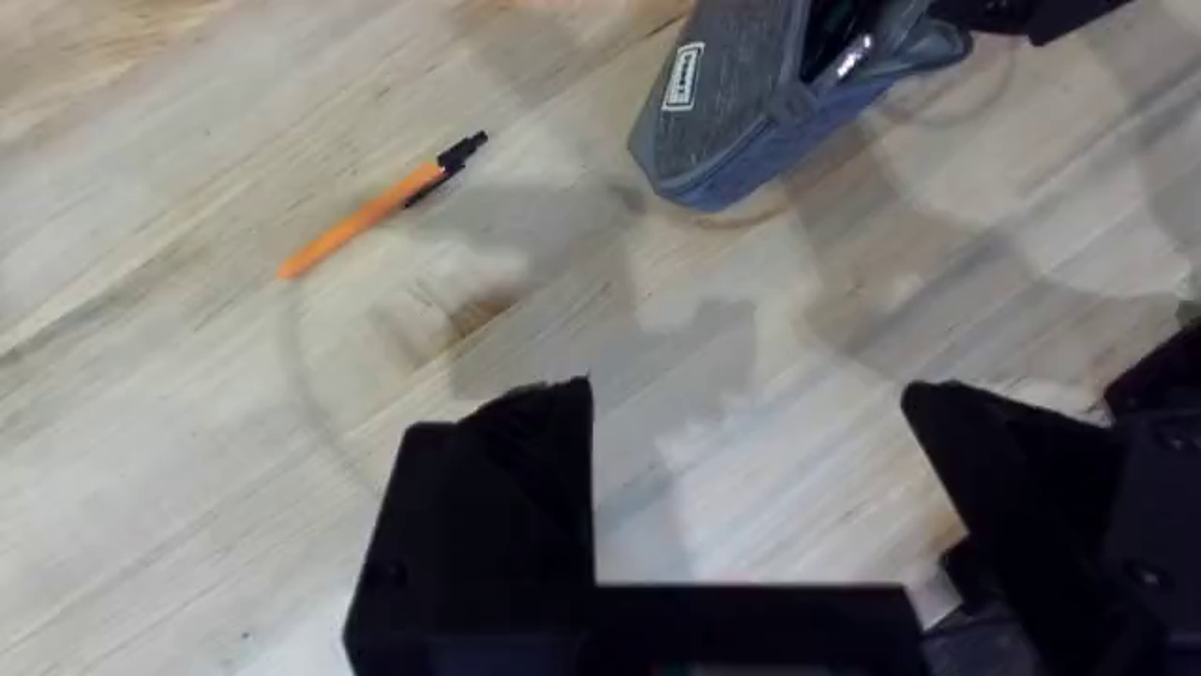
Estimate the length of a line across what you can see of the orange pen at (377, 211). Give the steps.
Real size ≈ 14.7 cm
Opposite edges: (282, 277), (486, 137)
Size in pixels = √((486 - 282)² + (277 - 137)²) = 247 px
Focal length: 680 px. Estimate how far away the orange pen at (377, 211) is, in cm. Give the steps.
Distance from the camera = focal length × real size / size in pixels = 680 × 14.7 / 247 = 40.5 cm
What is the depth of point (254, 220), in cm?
39.9
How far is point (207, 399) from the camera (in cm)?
40.4
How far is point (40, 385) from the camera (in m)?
0.39
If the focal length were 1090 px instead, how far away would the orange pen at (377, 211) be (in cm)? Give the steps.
Distance from the camera = focal length × real size / size in pixels = 1090 × 14.7 / 247 = 64.9 cm
